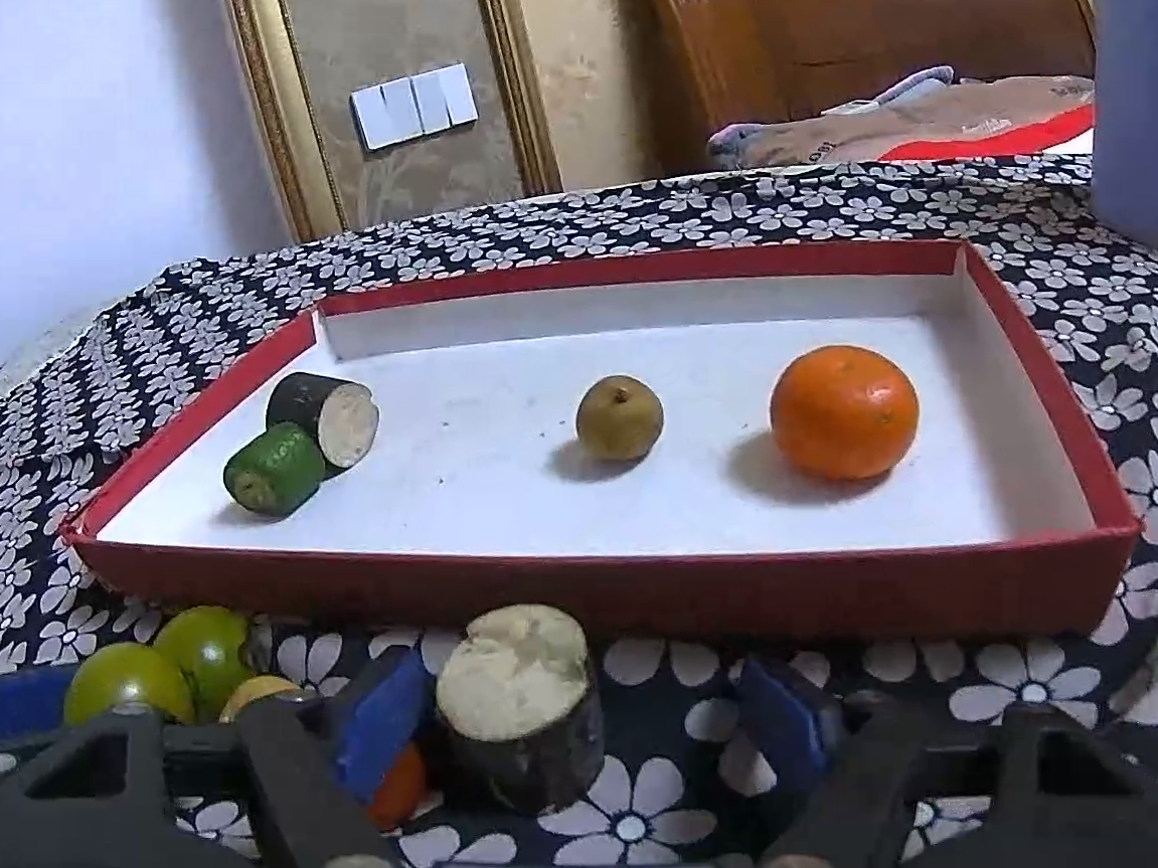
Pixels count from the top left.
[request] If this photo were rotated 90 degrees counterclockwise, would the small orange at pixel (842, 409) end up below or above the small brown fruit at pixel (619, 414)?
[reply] Above.
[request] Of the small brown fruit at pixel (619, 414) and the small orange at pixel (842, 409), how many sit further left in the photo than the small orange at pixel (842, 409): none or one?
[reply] One.
